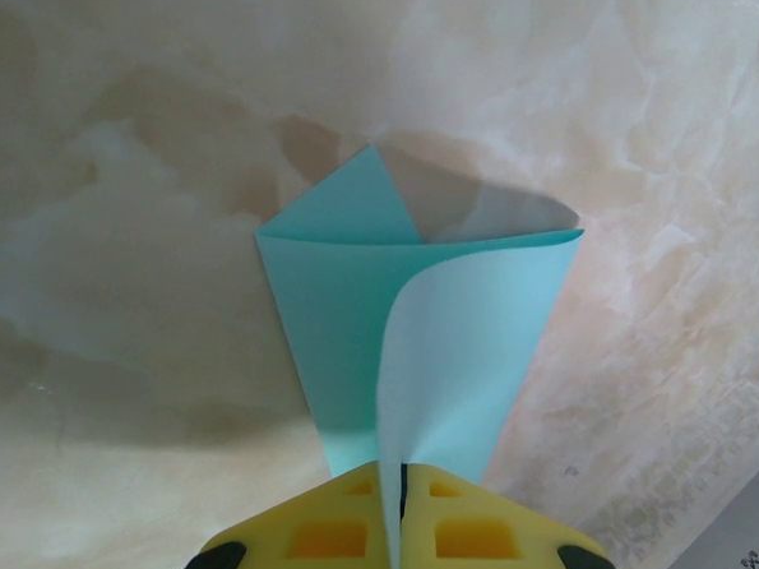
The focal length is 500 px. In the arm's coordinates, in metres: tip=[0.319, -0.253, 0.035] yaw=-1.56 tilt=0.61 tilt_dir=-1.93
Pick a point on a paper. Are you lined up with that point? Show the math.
Paper: pixel (412, 334)
Going straight down, the gripper lands at: (356, 428)
Error right in the image ≈ 0.013 m
Error up in the image ≈ 0.020 m
Image right, in the arm's axes = (cos(yaw), sin(yaw)) = (cos(-1.56), sin(-1.56)) = (0.011, -1.000)
Image up, in the arm's axes = (-sin(yaw), cos(yaw)) = (1.000, 0.011)
Move = error right × image right + error up × image up = 0.013 × (0.011, -1.000) + 0.020 × (1.000, 0.011) = (0.020, -0.013) m
New position = tip + move = (0.319, -0.253) + (0.020, -0.013) = (0.339, -0.266) m
Distance to move = √(0.020² + (-0.013)²) = 0.024 m
Lined up (within 0.02 m)? 0.024 ≥ 0.02, so no
